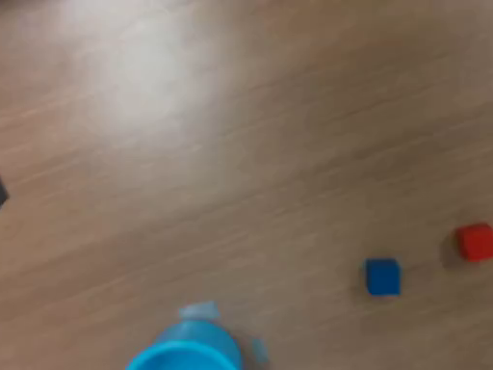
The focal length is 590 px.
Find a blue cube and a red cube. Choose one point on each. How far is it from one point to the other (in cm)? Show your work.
Blue cube: pixel (383, 272), depth ≈ 48.8 cm
Red cube: pixel (475, 238), depth ≈ 48.6 cm
Gap across the image ≈ 8.0 cm
Depth gap = 48.8 − 48.6 = 0.2 cm
Straight-line distance = √(gap across the image² + depth gap²) = √(8.0² + 0.2²) = 8.0 cm
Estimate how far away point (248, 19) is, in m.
0.478
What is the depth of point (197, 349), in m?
0.447
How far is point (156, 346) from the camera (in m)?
0.447
